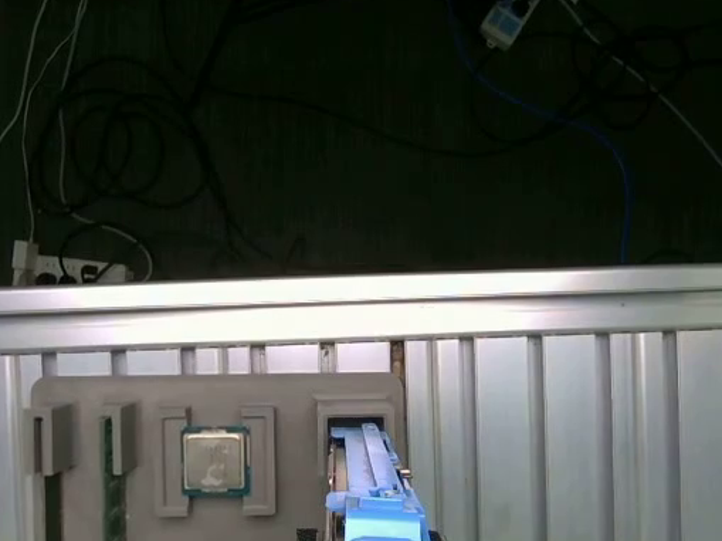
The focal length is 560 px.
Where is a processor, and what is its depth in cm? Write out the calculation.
Location: (214, 460)
Opposite edges: (215, 428), (215, 496)
Size in the image = 496 - 428 = 68 px
True size ~ 3.7 cm
Distance from the camera = focal length * true size / size in the image = 560 * 3.7 / 68 = 30.5 cm
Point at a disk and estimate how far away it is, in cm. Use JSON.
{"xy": [365, 466], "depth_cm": 19.2}
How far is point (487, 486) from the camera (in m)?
0.324
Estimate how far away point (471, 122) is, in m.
1.146
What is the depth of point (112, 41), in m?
1.142
